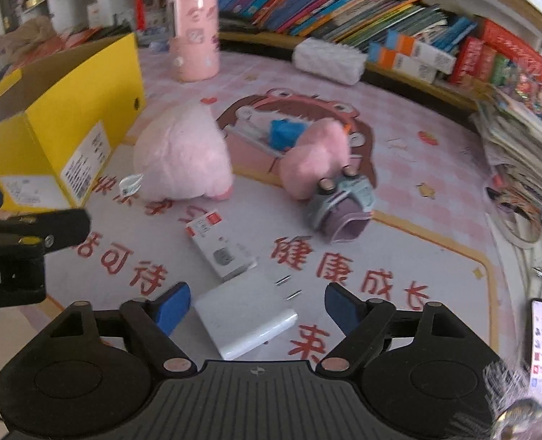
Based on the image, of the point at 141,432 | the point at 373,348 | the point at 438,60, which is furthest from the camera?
the point at 438,60

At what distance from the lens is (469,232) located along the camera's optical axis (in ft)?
0.77

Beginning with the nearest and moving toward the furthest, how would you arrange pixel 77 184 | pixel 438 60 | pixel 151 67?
pixel 77 184, pixel 438 60, pixel 151 67

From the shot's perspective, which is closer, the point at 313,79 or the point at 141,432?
the point at 141,432

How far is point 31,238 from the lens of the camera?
0.07 m

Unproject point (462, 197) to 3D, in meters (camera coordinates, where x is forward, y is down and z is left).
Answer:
(0.269, -0.028, -0.237)

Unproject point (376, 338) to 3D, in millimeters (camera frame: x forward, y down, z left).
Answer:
(68, 34, -31)

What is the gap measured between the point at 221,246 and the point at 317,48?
0.40 metres

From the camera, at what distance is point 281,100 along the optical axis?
0.36 m

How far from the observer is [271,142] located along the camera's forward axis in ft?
0.91

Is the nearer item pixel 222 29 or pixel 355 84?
pixel 355 84

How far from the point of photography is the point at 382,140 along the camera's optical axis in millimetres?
320

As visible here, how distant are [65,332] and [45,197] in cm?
19.6

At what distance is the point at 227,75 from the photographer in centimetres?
41.2

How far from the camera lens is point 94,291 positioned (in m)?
0.17

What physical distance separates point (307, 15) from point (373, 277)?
1.826ft

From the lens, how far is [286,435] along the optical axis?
0.04m

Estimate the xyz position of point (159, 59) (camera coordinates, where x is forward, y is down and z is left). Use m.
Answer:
(0.476, -0.356, 0.240)

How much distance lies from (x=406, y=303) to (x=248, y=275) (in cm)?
12.5

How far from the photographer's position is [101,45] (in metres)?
0.24

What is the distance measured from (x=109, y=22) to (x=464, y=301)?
111.8cm

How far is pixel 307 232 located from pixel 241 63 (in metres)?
0.41

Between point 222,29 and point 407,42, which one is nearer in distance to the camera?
point 407,42
